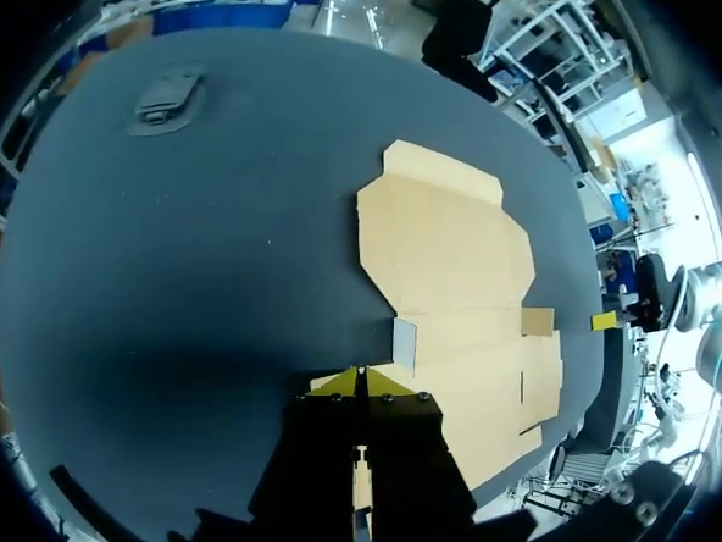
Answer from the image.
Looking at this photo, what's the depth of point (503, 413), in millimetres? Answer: 244 millimetres
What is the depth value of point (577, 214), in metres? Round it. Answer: 0.49 metres
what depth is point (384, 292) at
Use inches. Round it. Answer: 8 inches
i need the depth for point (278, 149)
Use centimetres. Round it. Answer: 21 centimetres
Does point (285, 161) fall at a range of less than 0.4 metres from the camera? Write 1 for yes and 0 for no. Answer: 1
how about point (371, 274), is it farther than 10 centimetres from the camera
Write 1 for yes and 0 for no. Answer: 1
